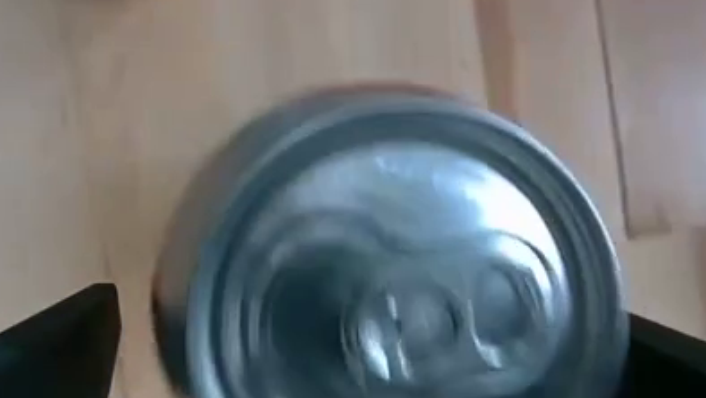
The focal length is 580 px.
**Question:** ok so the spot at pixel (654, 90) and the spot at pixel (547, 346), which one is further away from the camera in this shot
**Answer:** The spot at pixel (654, 90).

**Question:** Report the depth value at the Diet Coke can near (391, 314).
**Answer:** 69 mm.

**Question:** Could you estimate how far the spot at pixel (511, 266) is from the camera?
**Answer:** 72 mm.

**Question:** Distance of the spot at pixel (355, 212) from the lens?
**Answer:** 69 mm.

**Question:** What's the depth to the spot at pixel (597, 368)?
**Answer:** 79 mm.

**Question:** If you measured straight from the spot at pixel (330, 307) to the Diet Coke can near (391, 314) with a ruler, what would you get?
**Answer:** 7 mm.

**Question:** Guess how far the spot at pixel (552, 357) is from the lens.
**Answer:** 76 mm.

